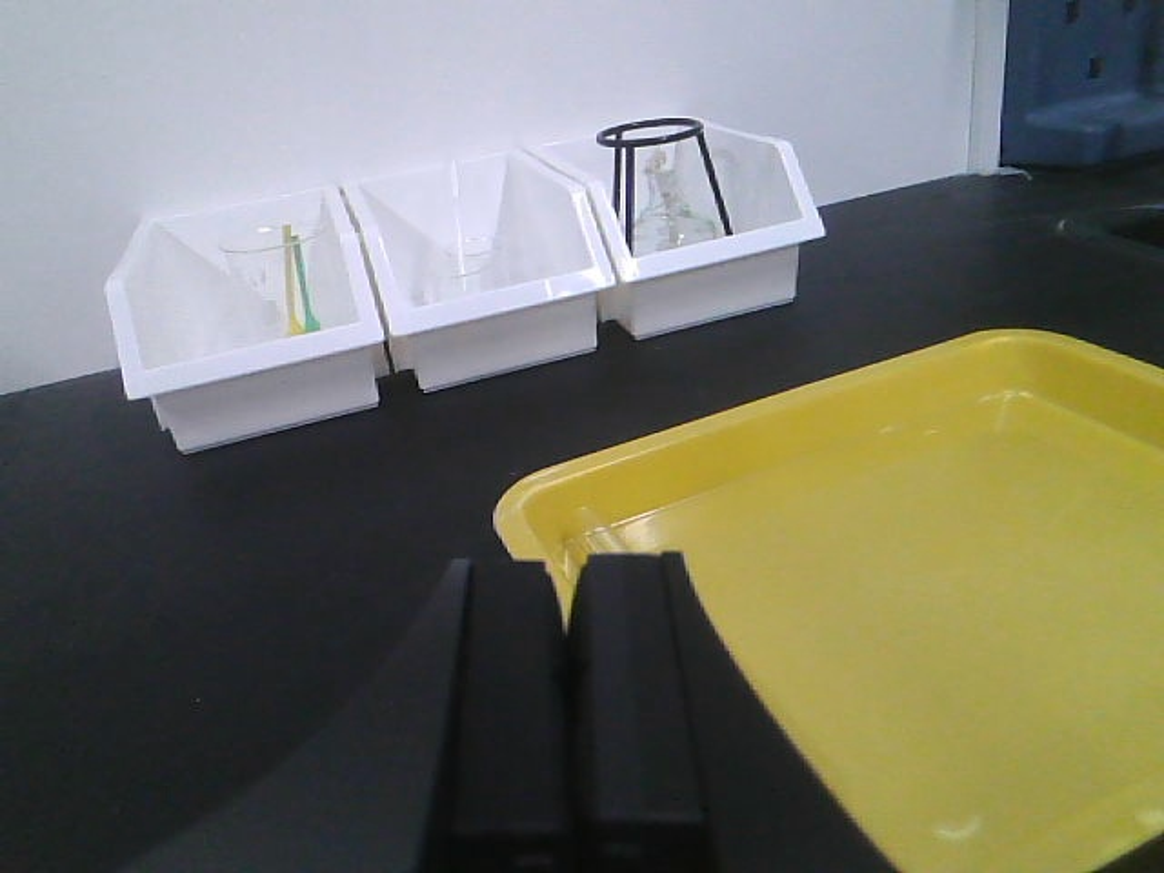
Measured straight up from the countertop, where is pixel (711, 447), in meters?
0.025
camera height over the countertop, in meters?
0.257
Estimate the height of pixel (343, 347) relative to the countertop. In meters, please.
0.056
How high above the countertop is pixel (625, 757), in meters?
0.194
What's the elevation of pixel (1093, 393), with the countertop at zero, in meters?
0.017
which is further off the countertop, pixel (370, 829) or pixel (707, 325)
pixel (370, 829)
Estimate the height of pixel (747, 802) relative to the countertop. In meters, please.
0.195
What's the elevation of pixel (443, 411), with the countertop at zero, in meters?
0.000
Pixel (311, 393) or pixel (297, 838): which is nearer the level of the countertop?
pixel (311, 393)
